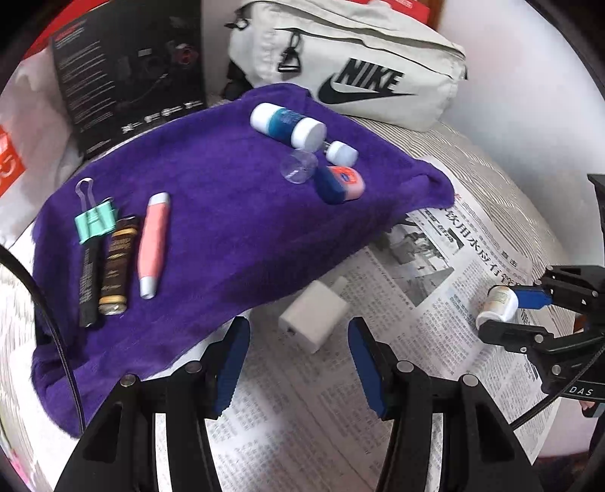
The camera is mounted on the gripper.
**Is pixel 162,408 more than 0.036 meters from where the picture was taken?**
Yep

